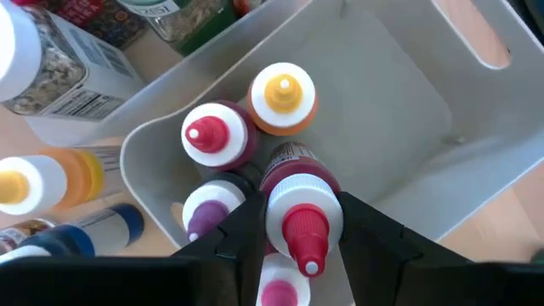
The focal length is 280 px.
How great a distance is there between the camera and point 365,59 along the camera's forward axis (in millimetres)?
206

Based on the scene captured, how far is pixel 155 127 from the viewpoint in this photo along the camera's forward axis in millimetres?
144

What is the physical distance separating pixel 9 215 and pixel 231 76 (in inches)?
8.85

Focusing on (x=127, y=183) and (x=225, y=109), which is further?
(x=127, y=183)

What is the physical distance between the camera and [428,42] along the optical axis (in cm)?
17.8

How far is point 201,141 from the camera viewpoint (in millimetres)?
109

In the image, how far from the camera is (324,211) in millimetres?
91

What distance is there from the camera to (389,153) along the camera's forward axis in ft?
0.68

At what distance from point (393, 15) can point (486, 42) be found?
0.08m

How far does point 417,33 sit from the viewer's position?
0.18 metres

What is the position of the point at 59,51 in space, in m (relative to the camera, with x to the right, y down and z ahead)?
(-0.100, -0.048, 0.126)

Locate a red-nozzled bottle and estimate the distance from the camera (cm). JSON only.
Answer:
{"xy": [208, 137], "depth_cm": 10.9}

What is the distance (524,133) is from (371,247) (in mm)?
132

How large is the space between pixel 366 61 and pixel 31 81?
0.20 meters

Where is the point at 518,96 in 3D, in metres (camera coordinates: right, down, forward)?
(0.131, -0.032, 0.146)

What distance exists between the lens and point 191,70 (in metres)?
0.15

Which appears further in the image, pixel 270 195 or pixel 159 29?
pixel 159 29

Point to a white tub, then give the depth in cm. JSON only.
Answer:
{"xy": [408, 111], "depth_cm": 20.6}
